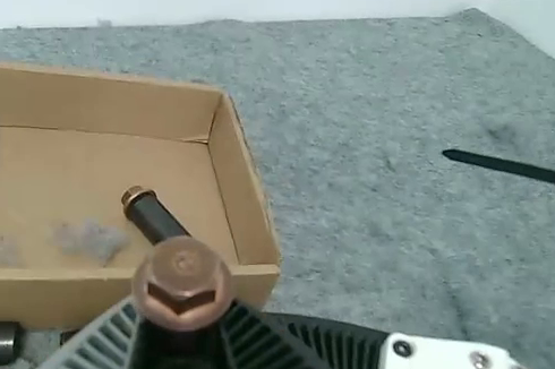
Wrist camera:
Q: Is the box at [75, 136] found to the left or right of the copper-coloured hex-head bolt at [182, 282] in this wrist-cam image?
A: Left
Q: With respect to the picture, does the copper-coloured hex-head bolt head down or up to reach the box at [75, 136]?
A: Up
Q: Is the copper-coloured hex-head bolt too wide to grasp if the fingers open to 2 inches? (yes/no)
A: No
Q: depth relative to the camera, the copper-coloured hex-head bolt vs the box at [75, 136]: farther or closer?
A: Closer
